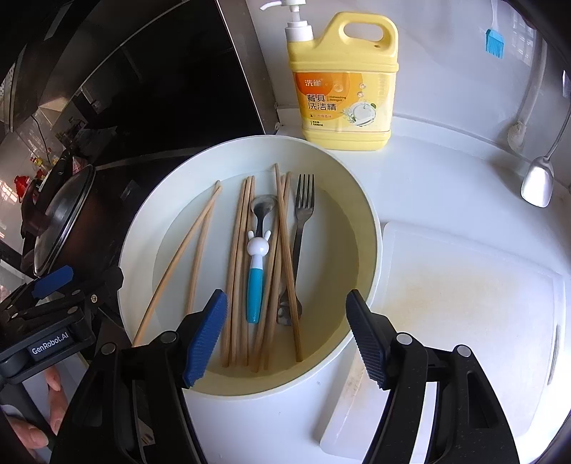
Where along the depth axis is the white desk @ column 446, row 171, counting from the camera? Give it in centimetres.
Approx. 26.6 cm
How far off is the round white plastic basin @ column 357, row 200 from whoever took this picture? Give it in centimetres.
Approx. 19.9 cm
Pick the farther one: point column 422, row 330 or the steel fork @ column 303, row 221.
The steel fork @ column 303, row 221
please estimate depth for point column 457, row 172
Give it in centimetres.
Approx. 26.1 cm
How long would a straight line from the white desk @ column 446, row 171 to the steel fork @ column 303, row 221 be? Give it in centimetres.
Approx. 25.1 cm
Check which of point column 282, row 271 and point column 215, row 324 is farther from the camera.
Point column 282, row 271
